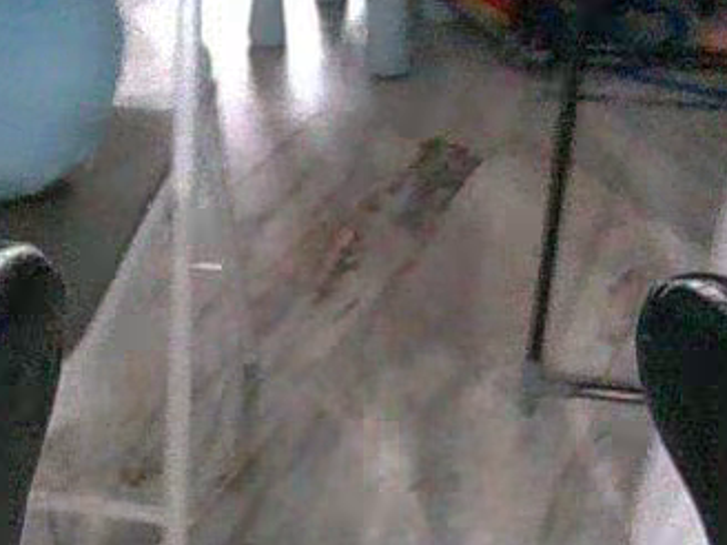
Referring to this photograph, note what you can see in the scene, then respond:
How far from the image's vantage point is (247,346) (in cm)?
111.0

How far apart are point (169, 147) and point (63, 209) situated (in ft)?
0.387

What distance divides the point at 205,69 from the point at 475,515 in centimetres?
53.8

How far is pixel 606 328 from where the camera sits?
1.167 m

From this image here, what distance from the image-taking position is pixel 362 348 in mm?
1123

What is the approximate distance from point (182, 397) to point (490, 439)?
42.1cm

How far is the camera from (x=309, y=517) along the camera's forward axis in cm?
94.6

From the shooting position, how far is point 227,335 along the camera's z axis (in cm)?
112.9

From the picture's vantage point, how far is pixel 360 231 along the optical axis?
4.229 ft

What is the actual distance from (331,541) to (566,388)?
1.092 feet

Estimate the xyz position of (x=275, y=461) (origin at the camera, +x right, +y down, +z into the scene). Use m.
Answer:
(-0.097, 0.208, 0.995)

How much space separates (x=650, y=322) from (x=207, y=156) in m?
0.720

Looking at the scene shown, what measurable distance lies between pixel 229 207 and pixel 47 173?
225 millimetres

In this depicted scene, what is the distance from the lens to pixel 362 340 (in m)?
1.136

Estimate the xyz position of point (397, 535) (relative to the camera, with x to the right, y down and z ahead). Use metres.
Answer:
(0.034, 0.269, 0.936)

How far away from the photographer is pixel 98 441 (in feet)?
3.291

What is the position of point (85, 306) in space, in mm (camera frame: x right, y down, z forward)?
(-190, 24, 605)

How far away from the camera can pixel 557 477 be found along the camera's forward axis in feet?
3.276
